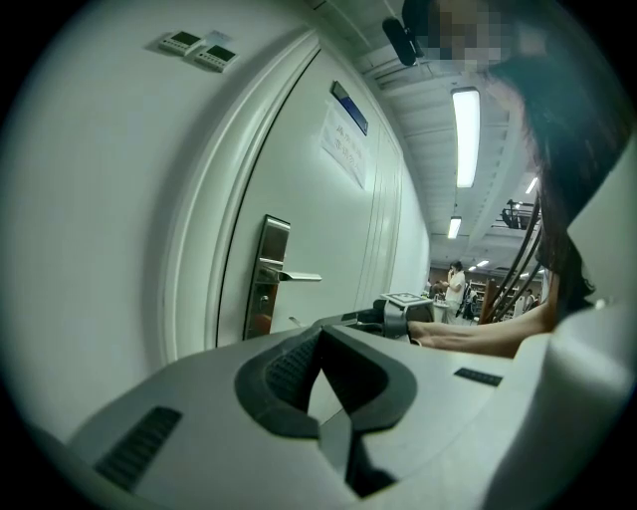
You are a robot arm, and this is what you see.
- depth of the paper notice
Answer "none" if you can't see it.
- around 50.4 centimetres
- What's the depth to the spot at pixel (315, 311)?
- around 48.7 centimetres
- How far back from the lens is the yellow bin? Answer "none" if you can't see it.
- none
- Looking at this photo, what's the depth of the spot at pixel (205, 343)?
- around 25.5 centimetres
